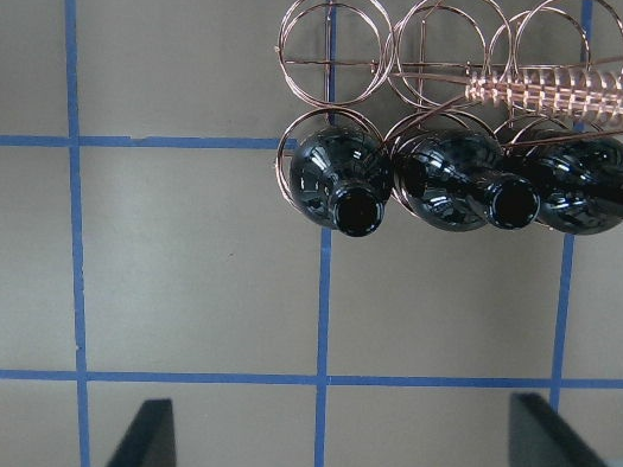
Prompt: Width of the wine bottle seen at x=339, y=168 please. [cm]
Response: 6.9

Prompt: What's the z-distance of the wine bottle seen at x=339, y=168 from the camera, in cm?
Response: 35.0

